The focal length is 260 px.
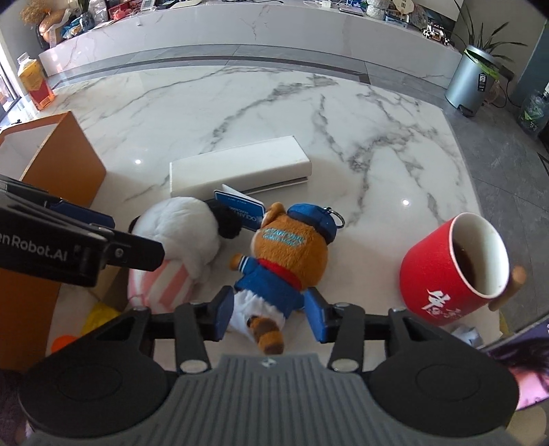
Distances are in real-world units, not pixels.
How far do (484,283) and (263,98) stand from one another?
0.395 metres

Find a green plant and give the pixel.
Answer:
[495,44]

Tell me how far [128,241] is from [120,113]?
0.383 m

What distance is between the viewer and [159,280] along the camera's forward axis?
17.6 cm

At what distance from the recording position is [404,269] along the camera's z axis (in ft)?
0.753

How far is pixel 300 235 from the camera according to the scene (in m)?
0.205

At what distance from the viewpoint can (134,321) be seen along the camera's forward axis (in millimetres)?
75

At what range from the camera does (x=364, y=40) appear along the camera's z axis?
1127mm

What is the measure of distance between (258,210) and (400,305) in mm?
172

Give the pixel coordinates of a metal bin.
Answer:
(468, 81)

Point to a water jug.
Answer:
(533, 110)

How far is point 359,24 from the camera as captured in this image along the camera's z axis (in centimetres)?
104.5

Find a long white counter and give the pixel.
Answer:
(240,34)

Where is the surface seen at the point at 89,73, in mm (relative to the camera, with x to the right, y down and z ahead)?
(-1366, -1194, 1292)

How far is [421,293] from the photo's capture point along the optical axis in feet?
0.644

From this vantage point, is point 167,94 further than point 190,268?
Yes

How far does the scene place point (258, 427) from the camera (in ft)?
0.117

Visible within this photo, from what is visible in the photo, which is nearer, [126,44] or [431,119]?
[431,119]

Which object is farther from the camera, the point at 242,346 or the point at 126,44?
the point at 126,44

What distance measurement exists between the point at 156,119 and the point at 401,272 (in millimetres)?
402

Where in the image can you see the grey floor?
(497, 172)

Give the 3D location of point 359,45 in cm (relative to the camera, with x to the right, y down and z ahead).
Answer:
(52.4, -110.9, 117.0)
